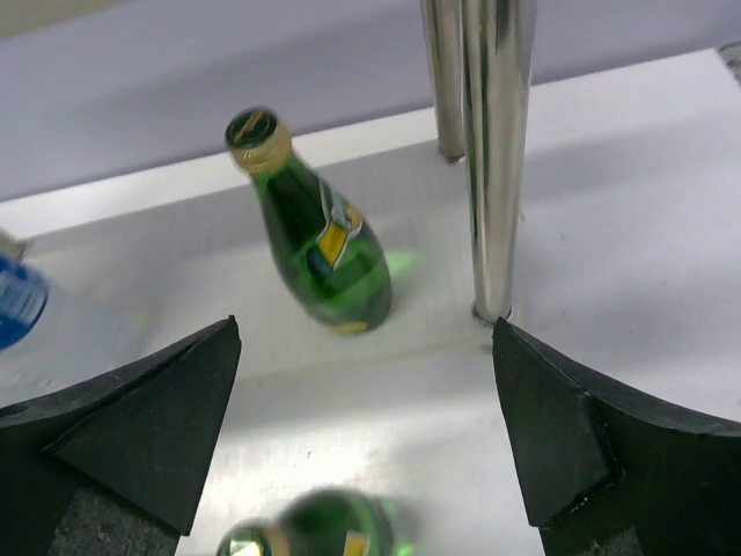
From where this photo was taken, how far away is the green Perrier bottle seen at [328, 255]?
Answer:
25 cm
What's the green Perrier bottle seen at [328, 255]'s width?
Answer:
5 cm
